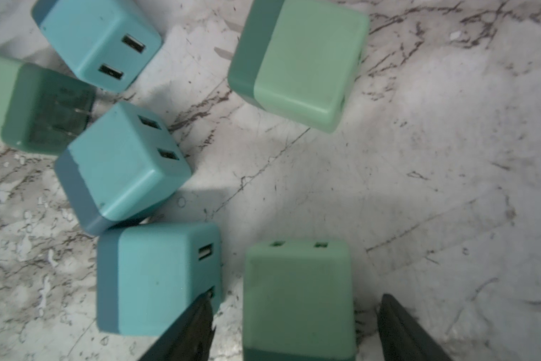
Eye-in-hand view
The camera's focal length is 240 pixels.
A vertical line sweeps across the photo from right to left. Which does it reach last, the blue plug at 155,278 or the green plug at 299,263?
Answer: The blue plug
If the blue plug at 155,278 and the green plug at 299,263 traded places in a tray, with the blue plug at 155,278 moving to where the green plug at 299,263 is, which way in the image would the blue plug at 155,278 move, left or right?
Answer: Right
